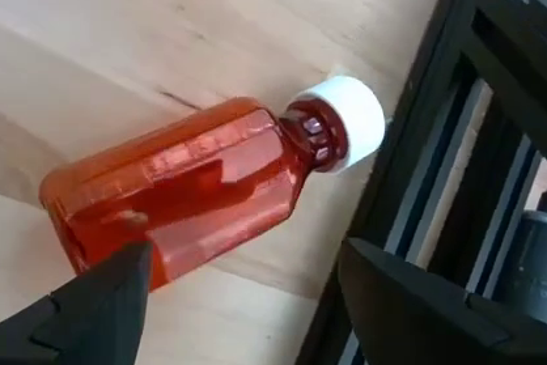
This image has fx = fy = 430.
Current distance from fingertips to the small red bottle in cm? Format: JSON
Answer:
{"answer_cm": 3.0}
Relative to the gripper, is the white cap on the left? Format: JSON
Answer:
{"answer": false}
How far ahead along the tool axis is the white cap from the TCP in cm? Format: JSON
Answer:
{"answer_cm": 5.3}
